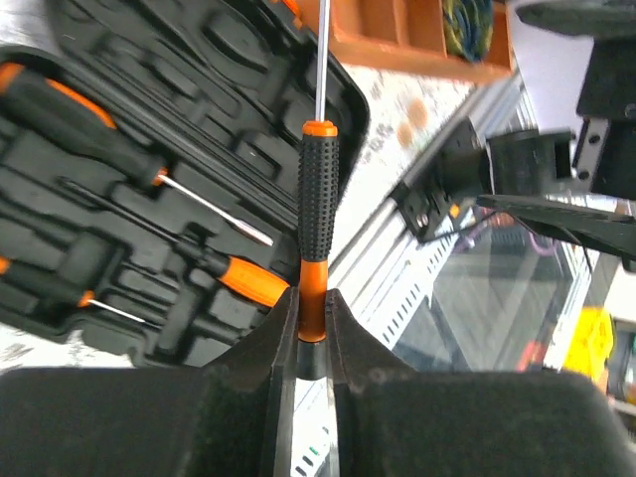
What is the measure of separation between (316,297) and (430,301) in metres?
0.401

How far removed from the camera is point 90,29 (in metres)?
0.252

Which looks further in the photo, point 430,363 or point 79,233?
point 430,363

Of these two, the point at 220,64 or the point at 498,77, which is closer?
the point at 220,64

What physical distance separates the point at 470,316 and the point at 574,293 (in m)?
0.442

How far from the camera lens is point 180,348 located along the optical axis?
0.283 m

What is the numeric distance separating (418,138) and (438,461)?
49.4 cm

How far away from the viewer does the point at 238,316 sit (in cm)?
30.2

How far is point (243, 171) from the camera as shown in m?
0.297

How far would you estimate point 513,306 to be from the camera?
65.5 cm

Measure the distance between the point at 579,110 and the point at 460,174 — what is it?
25.7cm

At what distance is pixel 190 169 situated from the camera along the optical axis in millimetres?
278

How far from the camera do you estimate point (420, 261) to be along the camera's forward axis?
0.489 m

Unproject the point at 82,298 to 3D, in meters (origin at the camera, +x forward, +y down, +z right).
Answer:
(0.234, 0.034, -0.145)

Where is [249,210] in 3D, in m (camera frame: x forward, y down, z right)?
(0.316, -0.027, -0.057)

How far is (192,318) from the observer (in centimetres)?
29.2

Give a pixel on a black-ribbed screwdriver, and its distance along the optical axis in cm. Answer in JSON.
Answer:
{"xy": [318, 200], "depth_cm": 12.6}

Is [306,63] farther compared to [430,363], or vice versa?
[430,363]
